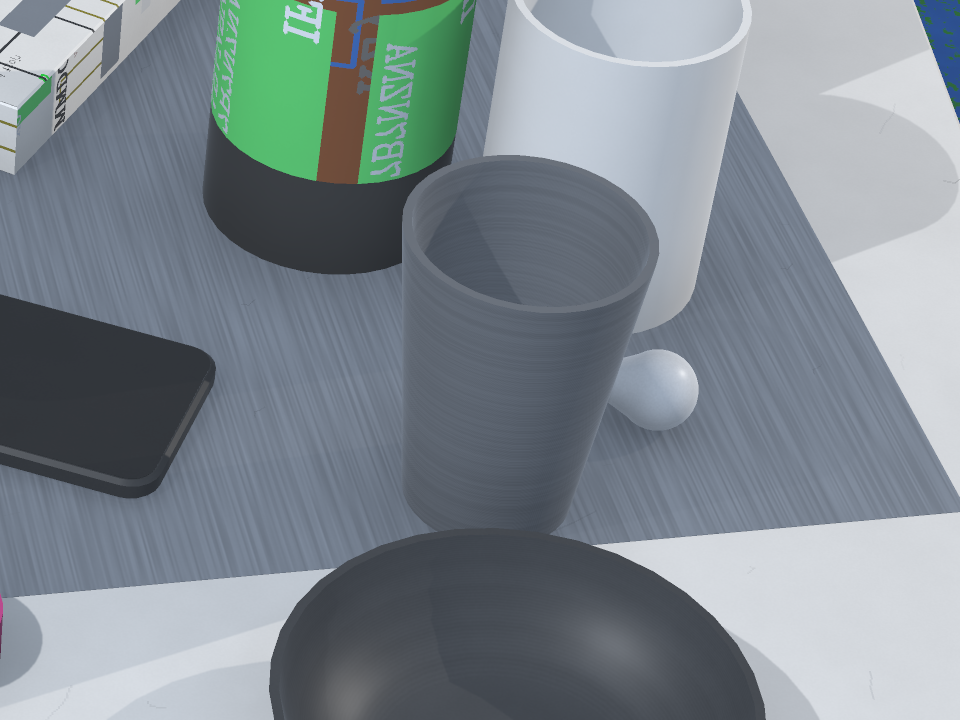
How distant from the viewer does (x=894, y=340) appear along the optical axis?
1.211 metres

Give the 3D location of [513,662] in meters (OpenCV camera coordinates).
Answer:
(0.010, 0.094, 1.049)

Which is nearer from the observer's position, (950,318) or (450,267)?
(450,267)

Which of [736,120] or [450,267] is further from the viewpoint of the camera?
[736,120]

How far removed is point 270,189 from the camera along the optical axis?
3.874 ft

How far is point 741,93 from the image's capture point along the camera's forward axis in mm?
1321

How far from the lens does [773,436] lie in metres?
1.160

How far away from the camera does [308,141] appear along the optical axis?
3.816 ft

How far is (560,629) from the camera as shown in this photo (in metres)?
1.053

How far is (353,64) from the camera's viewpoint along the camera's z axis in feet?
3.747

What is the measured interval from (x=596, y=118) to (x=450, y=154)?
88 mm

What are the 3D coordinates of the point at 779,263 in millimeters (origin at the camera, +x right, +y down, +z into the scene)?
(109, -35, 1238)

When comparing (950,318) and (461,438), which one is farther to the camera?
(950,318)

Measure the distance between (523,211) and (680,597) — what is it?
0.459ft

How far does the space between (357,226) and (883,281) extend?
7.78 inches

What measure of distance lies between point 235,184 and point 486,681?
23.5cm

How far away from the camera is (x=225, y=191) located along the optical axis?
3.931 feet
